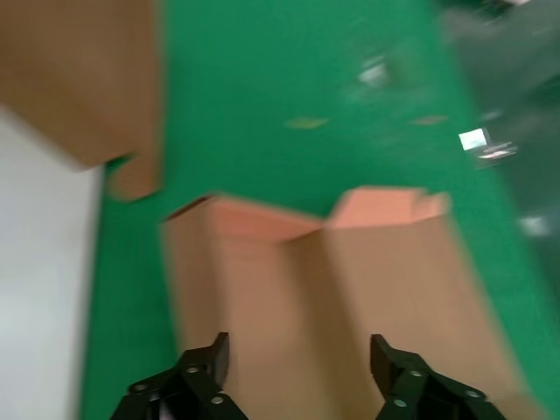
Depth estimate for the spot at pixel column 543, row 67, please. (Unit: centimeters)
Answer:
246.4 cm
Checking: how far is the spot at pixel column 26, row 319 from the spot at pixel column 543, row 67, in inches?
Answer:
127.8 in
